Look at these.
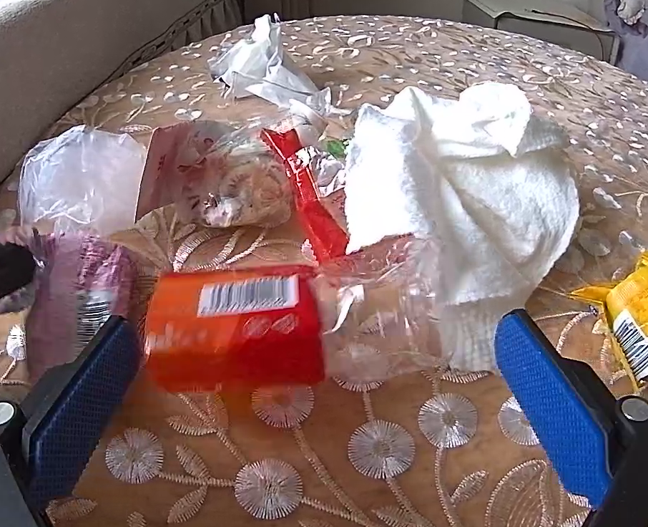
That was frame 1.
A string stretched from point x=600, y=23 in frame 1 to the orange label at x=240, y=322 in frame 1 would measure 62.9 inches.
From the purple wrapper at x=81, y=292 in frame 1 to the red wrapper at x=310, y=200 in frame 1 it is 4.5 inches.
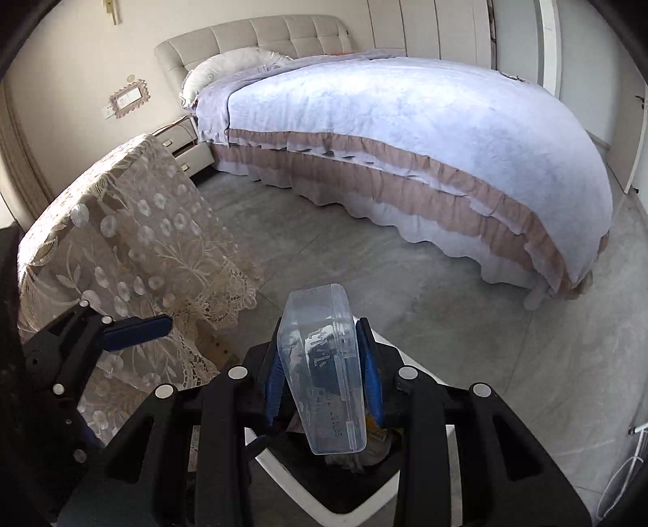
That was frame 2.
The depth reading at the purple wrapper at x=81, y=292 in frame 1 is 7.0 inches.
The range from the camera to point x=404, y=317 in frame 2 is 24.0 inches.
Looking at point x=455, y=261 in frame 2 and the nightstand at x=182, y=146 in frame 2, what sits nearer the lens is point x=455, y=261 in frame 2.
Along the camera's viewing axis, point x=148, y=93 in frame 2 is 41.7 inches out.
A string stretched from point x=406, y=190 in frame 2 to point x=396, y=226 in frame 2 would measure 8.3 inches.
